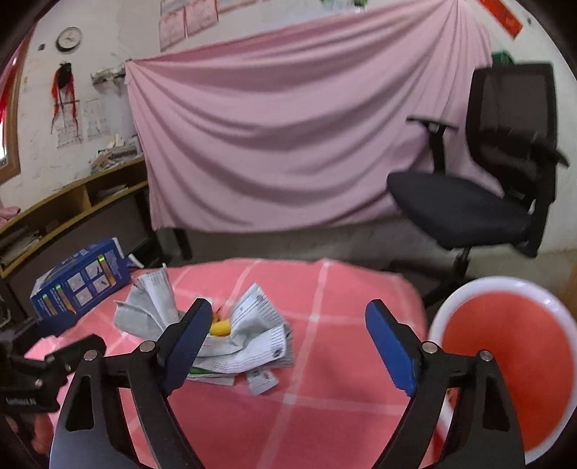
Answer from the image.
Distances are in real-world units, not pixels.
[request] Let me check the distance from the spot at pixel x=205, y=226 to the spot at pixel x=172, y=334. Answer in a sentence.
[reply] Measured in 3D, the distance from the spot at pixel x=205, y=226 to the spot at pixel x=172, y=334 is 111.0 centimetres.
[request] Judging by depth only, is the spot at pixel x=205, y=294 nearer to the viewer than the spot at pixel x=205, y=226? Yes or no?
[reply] yes
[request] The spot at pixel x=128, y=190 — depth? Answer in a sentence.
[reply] From the viewpoint of this photo, the spot at pixel x=128, y=190 is 88.2 centimetres away.
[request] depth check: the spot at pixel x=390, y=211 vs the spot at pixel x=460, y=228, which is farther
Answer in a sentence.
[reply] Between the spot at pixel x=390, y=211 and the spot at pixel x=460, y=228, the more distant from the lens is the spot at pixel x=390, y=211.
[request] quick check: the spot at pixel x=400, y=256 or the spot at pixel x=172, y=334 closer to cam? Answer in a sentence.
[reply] Measured from the camera, the closer of the spot at pixel x=400, y=256 and the spot at pixel x=172, y=334 is the spot at pixel x=172, y=334.
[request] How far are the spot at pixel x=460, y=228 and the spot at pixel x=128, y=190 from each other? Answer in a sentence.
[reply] The actual distance between the spot at pixel x=460, y=228 and the spot at pixel x=128, y=190 is close to 126.5 centimetres.
